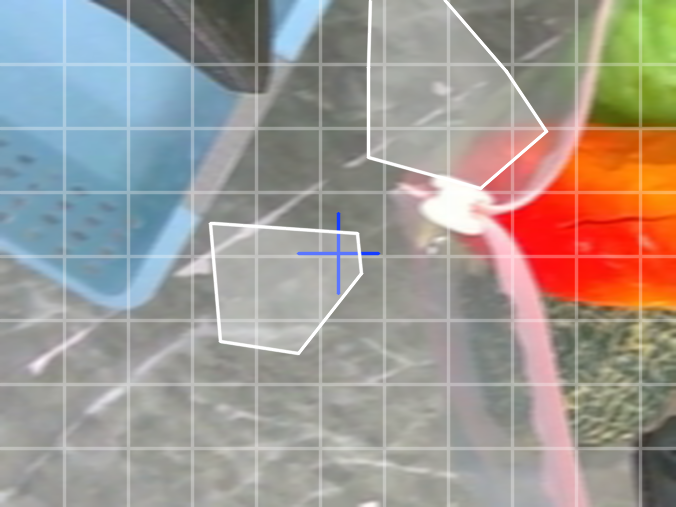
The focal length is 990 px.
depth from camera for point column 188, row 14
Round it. 11cm
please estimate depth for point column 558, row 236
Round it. 26cm
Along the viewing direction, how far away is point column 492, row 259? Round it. 23cm
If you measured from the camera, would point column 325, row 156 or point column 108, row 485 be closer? Point column 325, row 156
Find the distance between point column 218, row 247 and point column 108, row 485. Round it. 18cm
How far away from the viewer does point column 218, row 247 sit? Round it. 53cm
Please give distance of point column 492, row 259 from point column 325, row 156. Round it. 28cm
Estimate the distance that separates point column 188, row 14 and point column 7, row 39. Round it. 42cm
